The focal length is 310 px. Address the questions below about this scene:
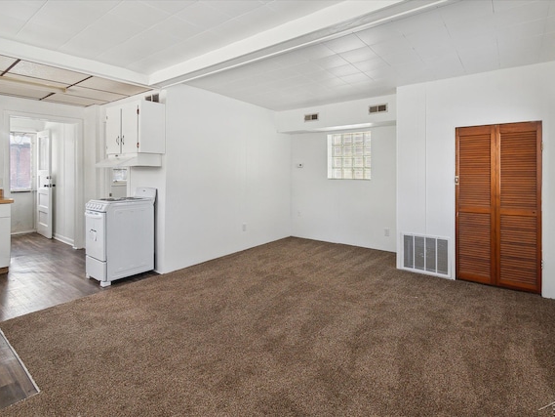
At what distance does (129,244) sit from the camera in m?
4.21

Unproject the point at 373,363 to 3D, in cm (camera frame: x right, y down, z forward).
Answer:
(70, 113, 228)

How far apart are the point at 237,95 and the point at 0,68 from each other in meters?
2.99

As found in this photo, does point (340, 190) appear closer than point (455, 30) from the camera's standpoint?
No

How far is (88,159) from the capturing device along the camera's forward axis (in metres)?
5.96

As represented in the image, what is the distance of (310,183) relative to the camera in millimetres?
6725

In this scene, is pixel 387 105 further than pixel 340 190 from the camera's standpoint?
No

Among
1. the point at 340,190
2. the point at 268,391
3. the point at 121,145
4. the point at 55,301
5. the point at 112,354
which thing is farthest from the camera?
the point at 340,190

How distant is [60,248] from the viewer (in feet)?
19.4

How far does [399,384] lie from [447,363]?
19.3 inches

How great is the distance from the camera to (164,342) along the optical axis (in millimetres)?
2612

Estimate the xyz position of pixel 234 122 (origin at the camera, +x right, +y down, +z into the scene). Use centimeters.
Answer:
(-75, -150, 550)

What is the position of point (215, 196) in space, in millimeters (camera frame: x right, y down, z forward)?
(-1024, -194, 5175)

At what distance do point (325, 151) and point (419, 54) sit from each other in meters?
3.25

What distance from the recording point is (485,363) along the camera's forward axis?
89.4 inches

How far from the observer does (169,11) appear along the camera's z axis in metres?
2.65

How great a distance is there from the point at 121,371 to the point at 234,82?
3.74m

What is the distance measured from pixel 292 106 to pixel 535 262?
14.7 feet

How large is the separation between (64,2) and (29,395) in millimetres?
2877

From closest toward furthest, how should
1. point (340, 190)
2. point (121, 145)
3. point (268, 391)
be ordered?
point (268, 391)
point (121, 145)
point (340, 190)

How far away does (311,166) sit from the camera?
22.0 ft

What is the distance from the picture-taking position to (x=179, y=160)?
4.60 m

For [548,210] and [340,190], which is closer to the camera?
[548,210]
